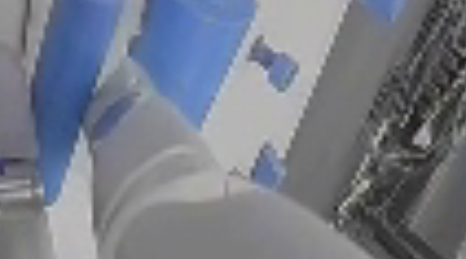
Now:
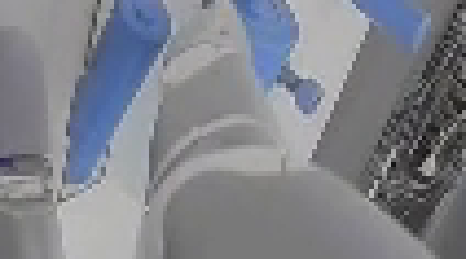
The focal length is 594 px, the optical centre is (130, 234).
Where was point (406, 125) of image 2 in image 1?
[397, 95]
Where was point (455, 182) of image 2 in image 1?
[447, 153]
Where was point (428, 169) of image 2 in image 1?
[422, 140]
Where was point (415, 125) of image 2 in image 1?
[406, 95]
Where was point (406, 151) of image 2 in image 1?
[397, 123]
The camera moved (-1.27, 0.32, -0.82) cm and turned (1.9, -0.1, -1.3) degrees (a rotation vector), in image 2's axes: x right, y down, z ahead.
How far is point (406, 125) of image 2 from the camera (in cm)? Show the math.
Match in image 1: (397, 95)
Lens distortion: too large to triangulate
Depth ≈ 72.6 cm
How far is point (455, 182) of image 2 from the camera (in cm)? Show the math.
Match in image 1: (447, 153)
Lens distortion: too large to triangulate
Depth ≈ 93.1 cm
